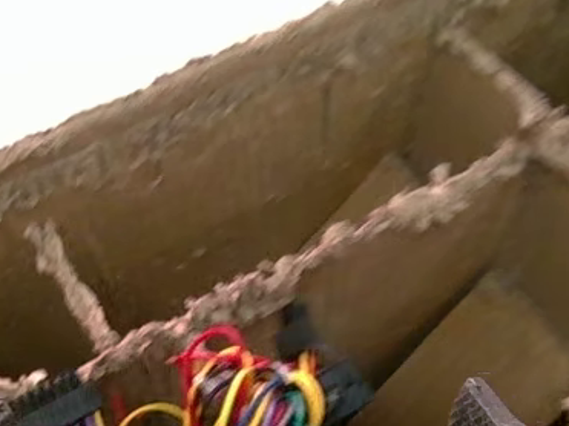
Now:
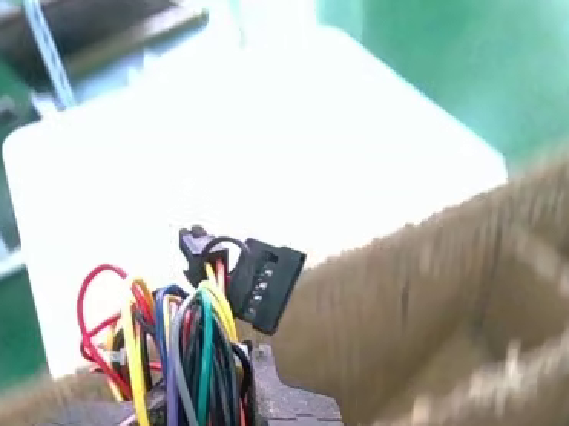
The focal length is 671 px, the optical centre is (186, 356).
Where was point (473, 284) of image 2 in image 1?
[403, 88]
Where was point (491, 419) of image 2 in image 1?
[413, 233]
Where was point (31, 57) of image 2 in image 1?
out of view
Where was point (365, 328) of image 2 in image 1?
[279, 140]
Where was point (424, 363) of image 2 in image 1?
[347, 188]
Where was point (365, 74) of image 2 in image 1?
out of view
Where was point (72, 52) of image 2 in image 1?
out of view
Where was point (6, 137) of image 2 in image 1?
out of view
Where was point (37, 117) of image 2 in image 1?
out of view
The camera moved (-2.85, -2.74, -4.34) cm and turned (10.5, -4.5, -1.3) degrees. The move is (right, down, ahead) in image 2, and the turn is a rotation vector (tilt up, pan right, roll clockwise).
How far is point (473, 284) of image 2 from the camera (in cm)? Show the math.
Match in image 1: (403, 88)
Lens distortion: small
With the camera's turn undone = (403, 88) rotated by (-10.5, 4.5, 1.3) degrees = (454, 222)
Shift in y = 222 - 284 = -62 px
Pixels from centre = 222 - 356 = -134 px
Depth = (focal length · move down - pixels from centre · move ahead) / shift = (671 · (-2.74) - (-134) · (-4.34)) / (-62) = (-1838.54 - 581.56) / (-62) = -2420.1 / (-62) = 39.0 cm
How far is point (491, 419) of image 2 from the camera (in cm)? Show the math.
Match in image 1: (413, 233)
Lens distortion: small
With the camera's turn undone = (413, 233) rotated by (-10.5, 4.5, 1.3) degrees = (471, 361)
Shift in y = 361 - 419 = -58 px
Pixels from centre = 361 - 356 = 5 px
Depth = (focal length · move down - pixels from centre · move ahead) / shift = (671 · (-2.74) - 5 · (-4.34)) / (-58) = (-1838.54 - (-21.7)) / (-58) = -1816.84 / (-58) = 31.3 cm
